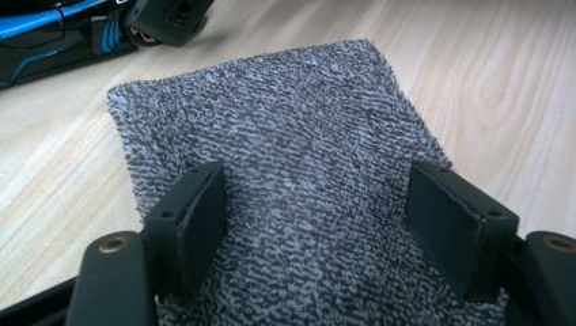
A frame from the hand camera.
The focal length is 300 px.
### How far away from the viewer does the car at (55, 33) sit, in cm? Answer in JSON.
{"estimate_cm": 12.3}

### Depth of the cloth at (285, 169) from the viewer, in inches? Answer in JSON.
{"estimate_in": 3.9}

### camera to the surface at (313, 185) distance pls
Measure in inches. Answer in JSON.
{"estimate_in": 3.8}

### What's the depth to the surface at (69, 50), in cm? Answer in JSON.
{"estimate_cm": 13.0}

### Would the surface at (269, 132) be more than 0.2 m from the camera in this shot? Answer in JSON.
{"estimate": false}

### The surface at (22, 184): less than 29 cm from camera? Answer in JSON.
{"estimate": true}

